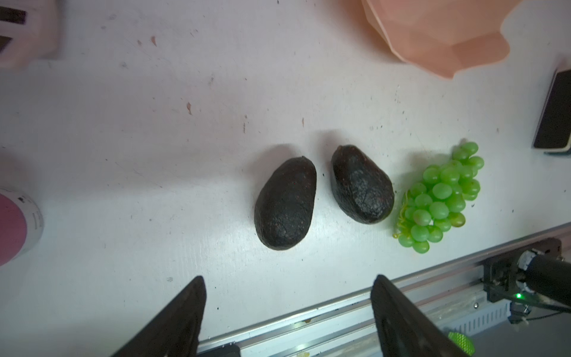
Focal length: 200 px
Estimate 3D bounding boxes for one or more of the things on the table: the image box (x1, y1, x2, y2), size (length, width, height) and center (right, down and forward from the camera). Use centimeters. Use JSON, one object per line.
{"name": "dark avocado", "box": [254, 156, 316, 250], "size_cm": [8.4, 5.0, 5.3], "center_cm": [-0.3, 1.8, 20.7]}
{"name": "dark avocado", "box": [331, 145, 394, 224], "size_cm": [7.8, 5.3, 5.3], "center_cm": [7.2, 0.7, 22.6]}

